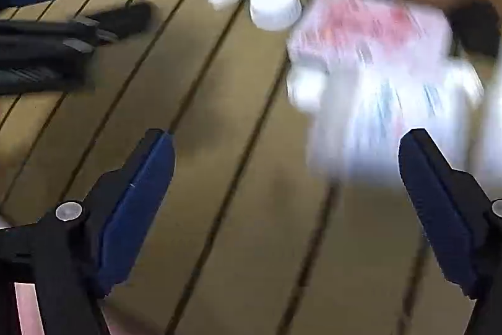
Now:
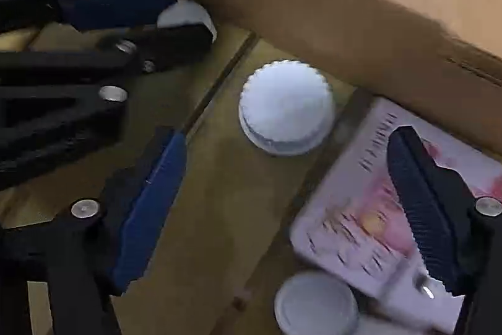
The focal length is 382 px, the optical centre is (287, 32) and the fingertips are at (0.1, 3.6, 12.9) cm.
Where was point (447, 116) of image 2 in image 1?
out of view
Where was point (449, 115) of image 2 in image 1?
out of view
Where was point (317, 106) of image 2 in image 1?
[291, 3]
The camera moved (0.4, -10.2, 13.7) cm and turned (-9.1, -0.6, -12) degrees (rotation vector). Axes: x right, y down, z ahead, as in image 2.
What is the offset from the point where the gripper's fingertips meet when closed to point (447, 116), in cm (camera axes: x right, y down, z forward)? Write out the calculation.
In image 1: out of view, so can't triangulate
Estimated depth ≈ 14.5 cm
Right of the camera ≈ 6.6 cm
Down from the camera ≈ 3.5 cm
Offset = (right, down, depth) - fingertips = (6.6, 3.5, 14.5) - (0.1, 3.6, 12.9) = (6.5, -0.1, 1.6) cm
Would the fingertips close on that exact spot? no
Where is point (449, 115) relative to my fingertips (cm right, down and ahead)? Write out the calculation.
In image 1: out of view, so can't triangulate
Estimated depth ≈ 14.3 cm
Right of the camera ≈ 6.6 cm
Down from the camera ≈ 3.3 cm
Offset = (right, down, depth) - fingertips = (6.6, 3.3, 14.3) - (0.1, 3.6, 12.9) = (6.5, -0.3, 1.4) cm
Would the fingertips close on that exact spot? no
